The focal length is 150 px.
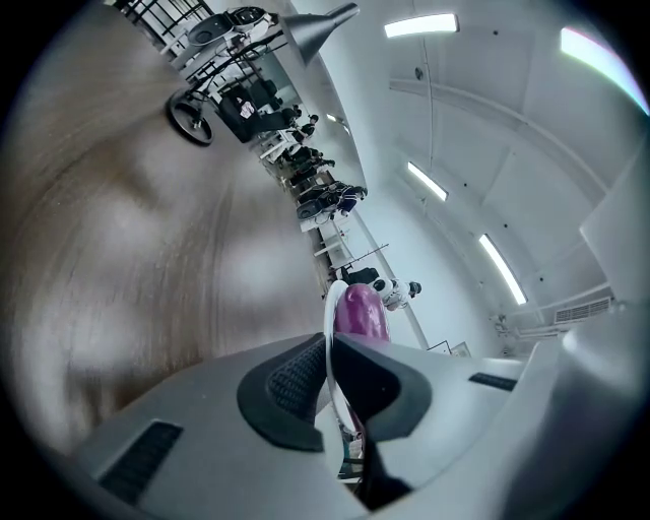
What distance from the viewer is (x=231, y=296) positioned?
0.647 feet

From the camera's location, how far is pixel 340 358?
0.09 m

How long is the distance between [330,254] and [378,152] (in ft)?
10.42

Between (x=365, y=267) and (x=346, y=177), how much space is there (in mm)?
2982

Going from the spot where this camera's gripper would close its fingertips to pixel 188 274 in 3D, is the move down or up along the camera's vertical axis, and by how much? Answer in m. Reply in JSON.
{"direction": "up", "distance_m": 0.034}

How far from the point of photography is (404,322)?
3.11 m

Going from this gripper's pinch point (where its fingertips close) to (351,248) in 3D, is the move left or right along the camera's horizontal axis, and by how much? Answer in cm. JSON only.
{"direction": "right", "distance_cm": 66.7}

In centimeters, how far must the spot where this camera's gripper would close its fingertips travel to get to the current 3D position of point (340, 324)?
1.0

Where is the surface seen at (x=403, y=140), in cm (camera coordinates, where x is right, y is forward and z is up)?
(194.1, 310.6, 301.5)

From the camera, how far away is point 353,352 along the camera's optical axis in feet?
0.26

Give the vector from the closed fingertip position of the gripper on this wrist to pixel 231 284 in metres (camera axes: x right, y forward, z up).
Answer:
(-0.151, 0.096, 0.015)

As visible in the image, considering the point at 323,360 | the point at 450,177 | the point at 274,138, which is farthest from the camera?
the point at 274,138

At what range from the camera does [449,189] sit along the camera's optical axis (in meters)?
2.66

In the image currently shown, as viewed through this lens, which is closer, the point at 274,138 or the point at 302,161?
the point at 274,138

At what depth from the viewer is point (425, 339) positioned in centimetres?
281.7

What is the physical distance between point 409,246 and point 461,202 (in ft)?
5.19

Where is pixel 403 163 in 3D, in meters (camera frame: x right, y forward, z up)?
(2.118, 3.611, 2.669)

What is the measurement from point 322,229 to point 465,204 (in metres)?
3.82

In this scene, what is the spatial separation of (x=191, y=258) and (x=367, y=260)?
3.98 metres

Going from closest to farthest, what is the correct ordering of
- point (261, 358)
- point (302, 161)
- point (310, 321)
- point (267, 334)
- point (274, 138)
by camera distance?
point (261, 358) → point (267, 334) → point (310, 321) → point (274, 138) → point (302, 161)

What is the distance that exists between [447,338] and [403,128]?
16.375 feet

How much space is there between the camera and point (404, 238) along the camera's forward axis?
12.305 feet

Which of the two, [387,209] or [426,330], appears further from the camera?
[387,209]

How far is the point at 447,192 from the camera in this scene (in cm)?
227.5

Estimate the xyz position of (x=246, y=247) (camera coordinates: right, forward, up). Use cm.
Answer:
(-15.9, 28.1, 2.3)

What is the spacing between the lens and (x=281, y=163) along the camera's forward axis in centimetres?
427.0

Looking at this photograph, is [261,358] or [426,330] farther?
[426,330]
